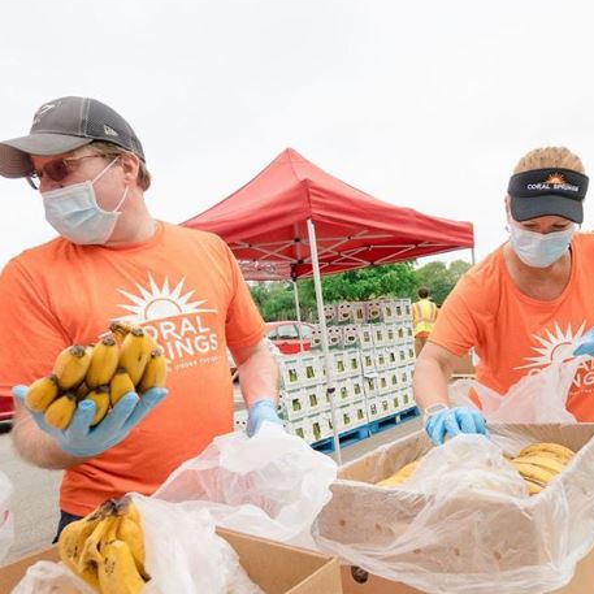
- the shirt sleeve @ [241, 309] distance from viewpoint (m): 1.8
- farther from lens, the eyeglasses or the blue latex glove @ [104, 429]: eyeglasses
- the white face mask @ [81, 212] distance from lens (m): 1.6
